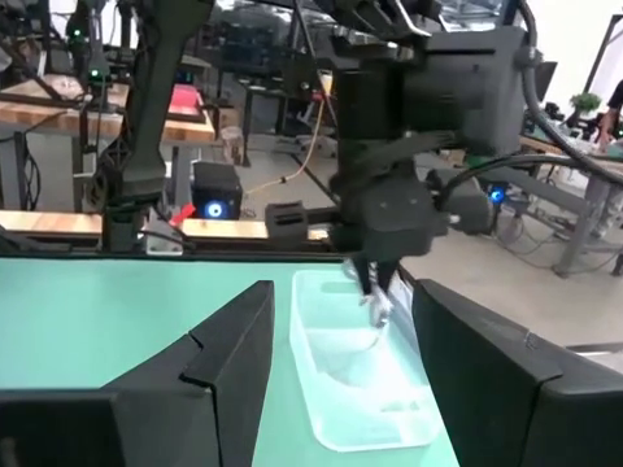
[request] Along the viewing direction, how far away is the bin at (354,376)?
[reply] Maybe 44.2 centimetres.
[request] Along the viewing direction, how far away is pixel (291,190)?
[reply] Maybe 344.8 centimetres.
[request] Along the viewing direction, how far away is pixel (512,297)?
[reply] Maybe 241.7 centimetres.
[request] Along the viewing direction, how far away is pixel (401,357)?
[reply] Maybe 48.1 centimetres.
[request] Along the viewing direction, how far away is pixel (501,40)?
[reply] Maybe 23.3 centimetres.
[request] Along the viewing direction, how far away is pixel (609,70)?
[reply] Maybe 324.7 centimetres.
